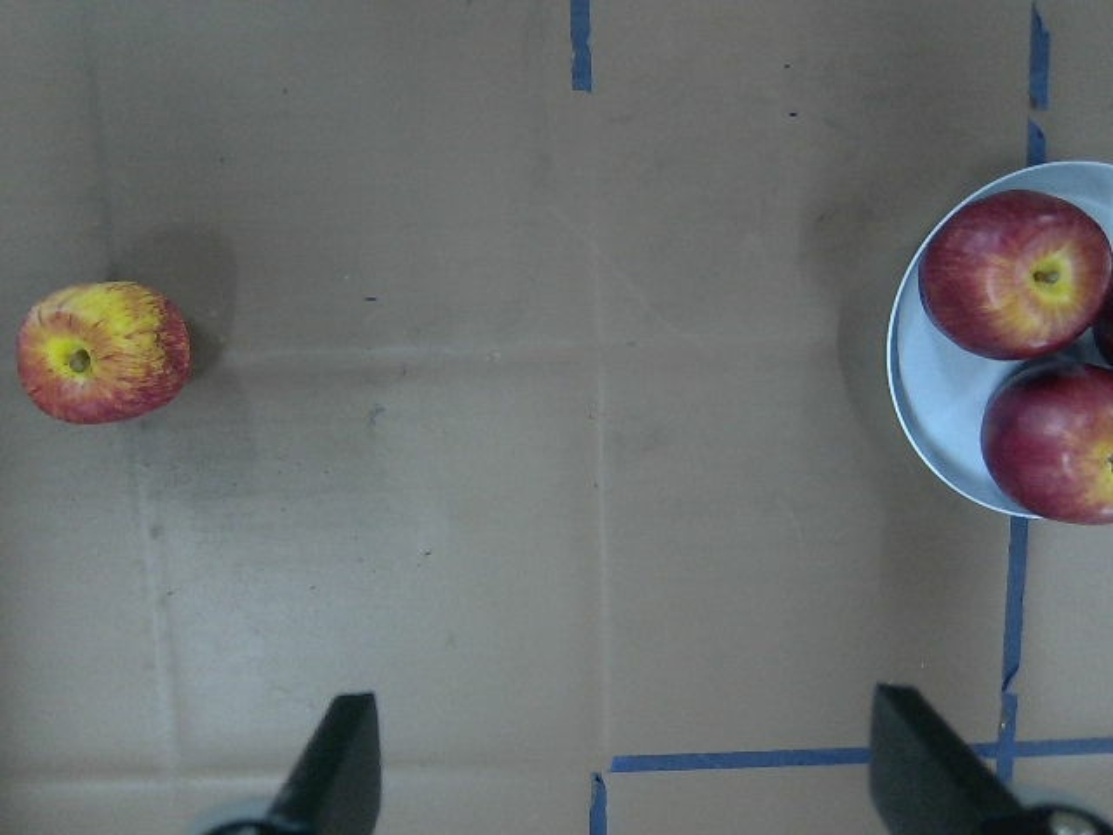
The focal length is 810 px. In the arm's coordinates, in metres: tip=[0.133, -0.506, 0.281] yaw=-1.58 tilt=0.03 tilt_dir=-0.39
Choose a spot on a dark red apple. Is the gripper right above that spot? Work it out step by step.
Dark red apple: at (1049, 418)
Spot straight below the gripper: (580, 488)
Offset right in the image ≈ 0.221 m
Offset up in the image ≈ 0.038 m
Image right, in the arm's axes = (cos(yaw), sin(yaw)) = (cos(-1.58), sin(-1.58)) = (-0.009, -1.000)
Image up, in the arm's axes = (-sin(yaw), cos(yaw)) = (1.000, -0.009)
Move = offset right × image right + offset up × image up = 0.221 × (-0.009, -1.000) + 0.038 × (1.000, -0.009) = (0.036, -0.221) m
New position = tip + move = (0.133, -0.506) + (0.036, -0.221) = (0.169, -0.727) m
Length of the move = √(0.036² + (-0.221)²) = 0.224 m
Lined up (within 0.02 m)? 0.224 ≥ 0.02, so no
